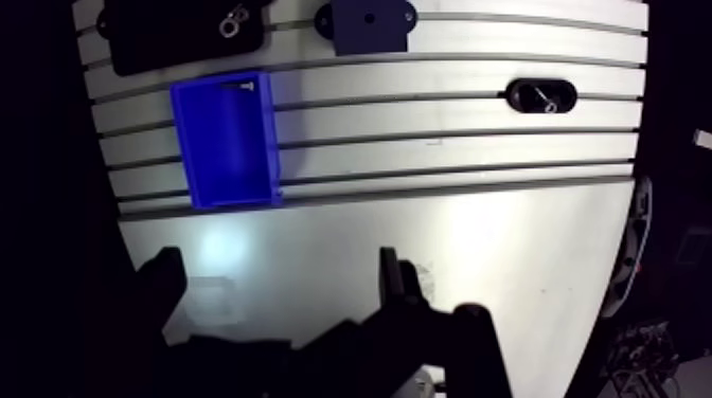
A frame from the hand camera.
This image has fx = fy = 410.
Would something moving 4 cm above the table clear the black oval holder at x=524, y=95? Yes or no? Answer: No
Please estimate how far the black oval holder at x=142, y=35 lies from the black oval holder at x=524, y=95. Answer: 48.3 cm
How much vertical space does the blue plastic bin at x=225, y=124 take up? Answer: 7.7 cm
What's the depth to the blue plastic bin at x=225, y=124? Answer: 49.1 cm
